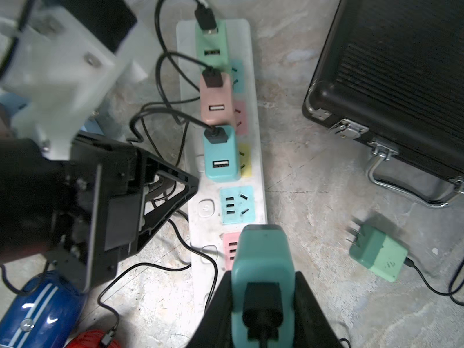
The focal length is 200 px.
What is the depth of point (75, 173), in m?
0.091
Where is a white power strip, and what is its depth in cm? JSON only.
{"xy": [207, 228], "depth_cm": 19.0}
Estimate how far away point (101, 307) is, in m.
0.202
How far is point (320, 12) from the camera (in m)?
0.253
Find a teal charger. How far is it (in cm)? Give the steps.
Position in the image: (221, 152)
Edges: (204, 155), (238, 152)
Span in pixels = √((238 − 204)² + (155 − 152)²) = 34 px
True span ≈ 2.6 cm
Depth = focal length × true span ÷ span in pixels = 200 × 2.6 ÷ 34 = 15.3 cm
